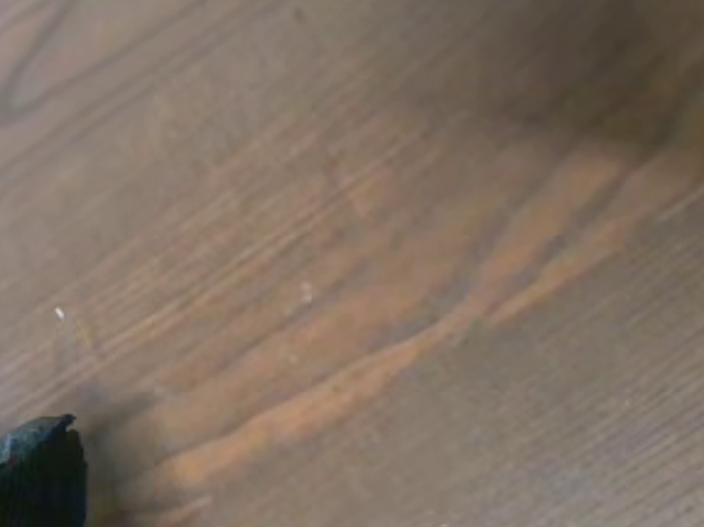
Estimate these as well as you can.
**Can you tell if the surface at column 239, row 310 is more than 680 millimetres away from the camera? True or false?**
false

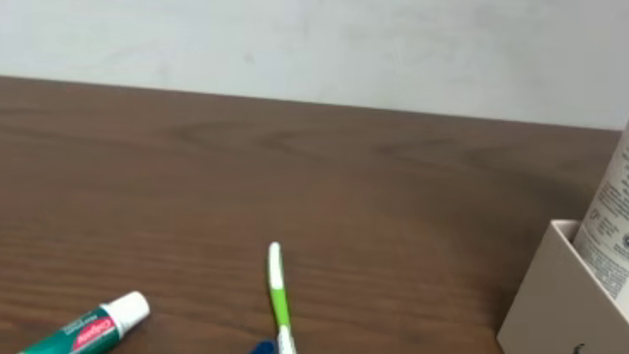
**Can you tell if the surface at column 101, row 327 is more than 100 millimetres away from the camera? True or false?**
true

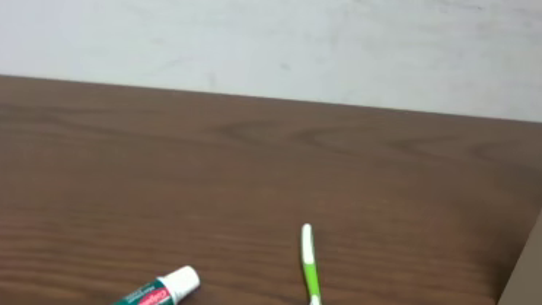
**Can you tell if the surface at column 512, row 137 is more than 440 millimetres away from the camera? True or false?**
true

